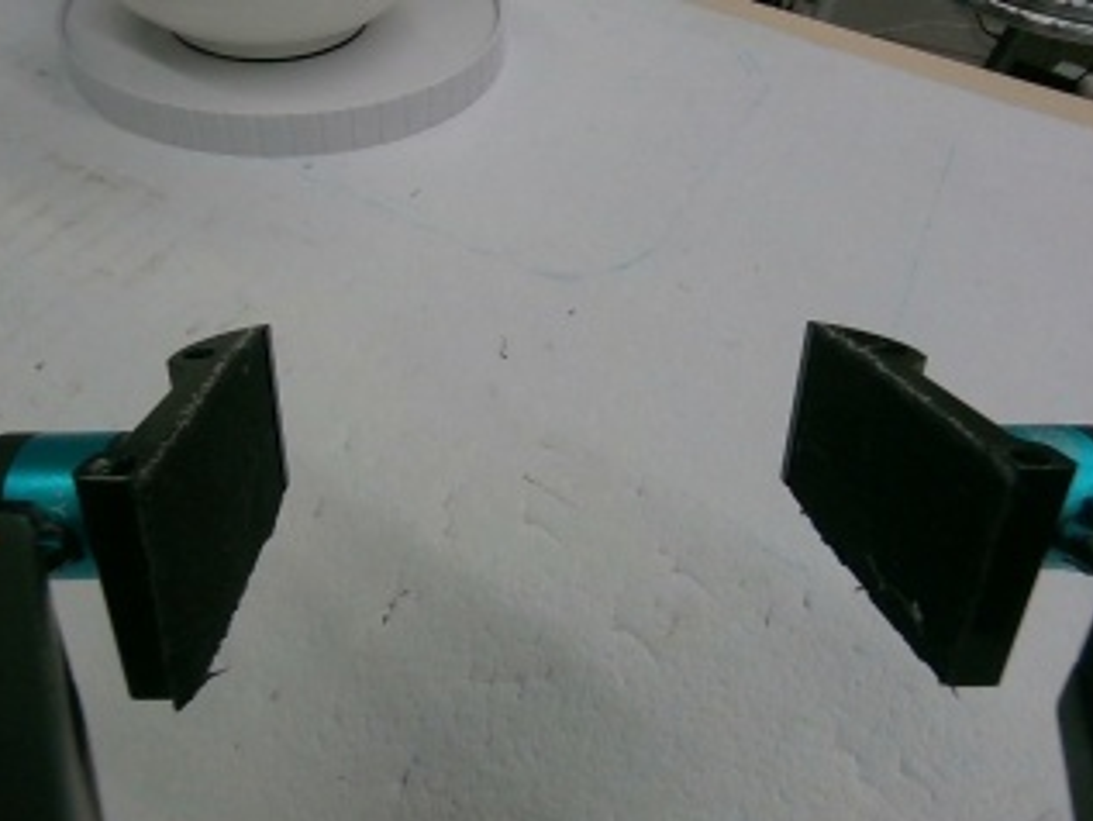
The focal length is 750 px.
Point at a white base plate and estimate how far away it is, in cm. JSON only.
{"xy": [349, 98], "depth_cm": 24.8}
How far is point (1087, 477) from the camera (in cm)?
8.0
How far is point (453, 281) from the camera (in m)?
0.21
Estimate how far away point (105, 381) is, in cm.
18.4
